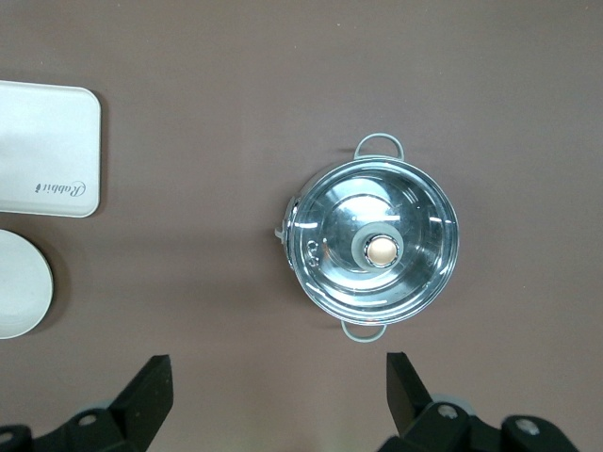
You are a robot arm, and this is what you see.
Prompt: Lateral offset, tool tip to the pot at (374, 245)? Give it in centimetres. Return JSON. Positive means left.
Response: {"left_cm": -10.4}

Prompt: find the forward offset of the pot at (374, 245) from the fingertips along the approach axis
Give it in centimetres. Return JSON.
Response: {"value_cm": 30.5}

